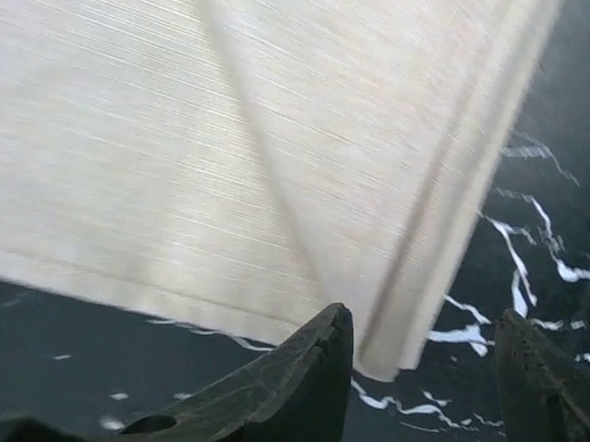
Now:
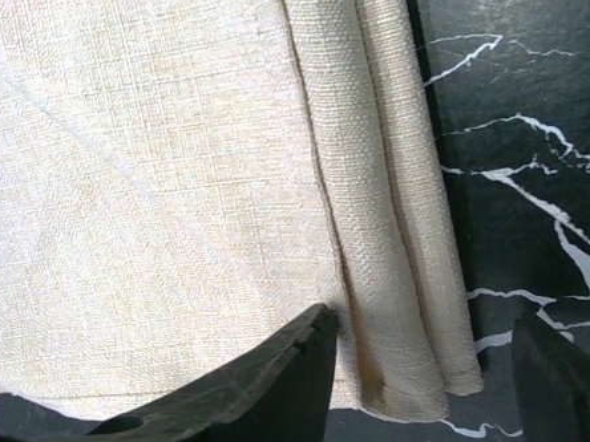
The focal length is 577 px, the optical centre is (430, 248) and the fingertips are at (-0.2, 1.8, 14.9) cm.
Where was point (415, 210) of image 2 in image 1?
[455, 225]
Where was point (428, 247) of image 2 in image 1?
[449, 253]
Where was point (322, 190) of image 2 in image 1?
[426, 184]
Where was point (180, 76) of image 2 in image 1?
[346, 44]
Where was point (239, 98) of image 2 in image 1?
[385, 88]
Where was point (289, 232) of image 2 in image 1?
[364, 200]
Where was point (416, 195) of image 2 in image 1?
[462, 216]
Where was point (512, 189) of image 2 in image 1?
[505, 241]
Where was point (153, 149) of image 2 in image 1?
[286, 75]
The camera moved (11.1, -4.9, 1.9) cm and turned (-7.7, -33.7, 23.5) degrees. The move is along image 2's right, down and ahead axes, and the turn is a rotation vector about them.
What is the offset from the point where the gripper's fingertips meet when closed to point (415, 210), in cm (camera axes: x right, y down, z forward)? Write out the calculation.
Match in image 1: (455, 225)
Lens distortion: small
With the camera's turn undone = (455, 225) rotated by (7.7, 33.7, -23.5) degrees = (810, 40)
Parallax in x = 810 − 415 = 395 px
Pixels from centre = 810 − 430 = 380 px
Depth = (focal length × move right − pixels from centre × move ahead) / parallax = (577 × 11.1 − 380 × 1.9) / 395 = (6404.7 − 722) / 395 = 5682.7 / 395 = 14.4 cm
Right of the camera = (x − centre x) × depth / focal length = (415 − 430) × 14.4 / 577 = -0.4 cm
Down from the camera = (y − centre y) × depth / focal length = (210 − 248) × 14.4 / 577 = -0.9 cm
From the fingertips = (right, down, depth) − fingertips = (-0.4, -0.9, 14.4) − (-0.2, 1.8, 14.9) = (-0.2, -2.7, -0.5) cm
Would closing now pinch that exact spot? no
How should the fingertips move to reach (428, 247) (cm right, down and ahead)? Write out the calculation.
Match in image 1: (449, 253)
Lens distortion: small
With the camera's turn undone = (449, 253) rotated by (7.7, 33.7, -23.5) degrees = (815, 76)
Parallax in x = 815 − 428 = 387 px
Pixels from centre = 815 − 430 = 385 px
Depth = (focal length × move right − pixels from centre × move ahead) / parallax = (577 × 11.1 − 385 × 1.9) / 387 = (6404.7 − 731.5) / 387 = 5673.2 / 387 = 14.7 cm
Right of the camera = (x − centre x) × depth / focal length = (428 − 430) × 14.7 / 577 = -0.1 cm
Down from the camera = (y − centre y) × depth / focal length = (247 − 248) × 14.7 / 577 = 0.0 cm
From the fingertips = (right, down, depth) − fingertips = (-0.1, 0.0, 14.7) − (-0.2, 1.8, 14.9) = (0.1, -1.8, -0.2) cm
Would closing now pinch that exact spot? maybe
